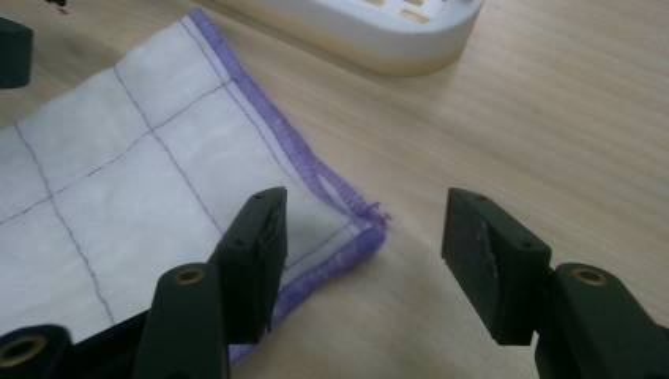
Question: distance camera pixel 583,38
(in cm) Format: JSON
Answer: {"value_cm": 16.2}

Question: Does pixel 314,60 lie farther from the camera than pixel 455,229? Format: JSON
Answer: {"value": true}

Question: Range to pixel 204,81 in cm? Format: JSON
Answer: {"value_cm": 15.1}

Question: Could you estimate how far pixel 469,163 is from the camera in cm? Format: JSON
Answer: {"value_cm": 13.9}

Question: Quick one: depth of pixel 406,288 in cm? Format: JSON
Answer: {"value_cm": 12.2}

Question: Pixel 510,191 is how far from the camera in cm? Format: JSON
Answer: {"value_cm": 13.4}

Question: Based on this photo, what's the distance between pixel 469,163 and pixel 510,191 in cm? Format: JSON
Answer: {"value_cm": 1.9}

